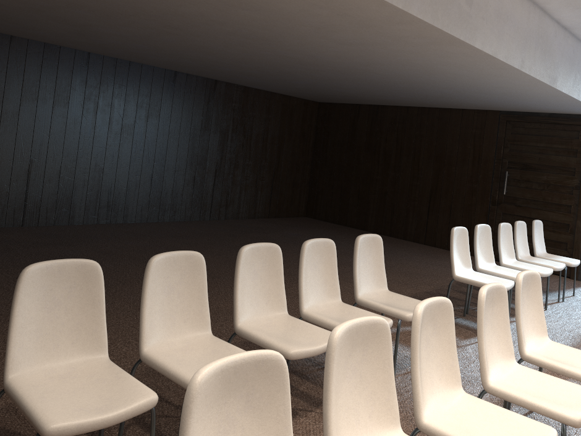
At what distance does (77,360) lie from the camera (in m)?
2.43

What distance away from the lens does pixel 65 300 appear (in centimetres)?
242

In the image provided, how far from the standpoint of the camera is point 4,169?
693 centimetres

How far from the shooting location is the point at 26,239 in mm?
6580

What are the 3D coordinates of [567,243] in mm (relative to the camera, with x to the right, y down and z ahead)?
(4171, 368, 8335)

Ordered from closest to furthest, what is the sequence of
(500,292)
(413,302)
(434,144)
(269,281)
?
(500,292)
(269,281)
(413,302)
(434,144)

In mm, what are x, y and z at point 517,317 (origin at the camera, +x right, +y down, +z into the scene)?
(1322, 571, 3291)

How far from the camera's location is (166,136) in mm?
8644

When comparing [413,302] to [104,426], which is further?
[413,302]

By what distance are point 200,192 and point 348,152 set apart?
3212 mm

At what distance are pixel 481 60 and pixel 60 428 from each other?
433cm

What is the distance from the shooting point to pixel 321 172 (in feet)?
37.2

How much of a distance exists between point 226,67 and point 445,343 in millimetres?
5623

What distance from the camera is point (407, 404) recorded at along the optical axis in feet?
11.6

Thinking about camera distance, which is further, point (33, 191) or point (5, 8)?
point (33, 191)

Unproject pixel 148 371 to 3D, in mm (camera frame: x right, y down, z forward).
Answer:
(-880, 940, 3539)

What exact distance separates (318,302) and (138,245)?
155 inches

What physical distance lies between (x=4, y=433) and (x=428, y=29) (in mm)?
3519

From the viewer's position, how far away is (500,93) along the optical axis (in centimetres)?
673

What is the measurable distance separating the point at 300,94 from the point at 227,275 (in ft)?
16.5

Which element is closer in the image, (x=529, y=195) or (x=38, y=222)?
(x=38, y=222)

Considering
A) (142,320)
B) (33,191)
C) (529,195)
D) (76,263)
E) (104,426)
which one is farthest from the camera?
(529,195)

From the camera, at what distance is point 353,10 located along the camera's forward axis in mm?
3533
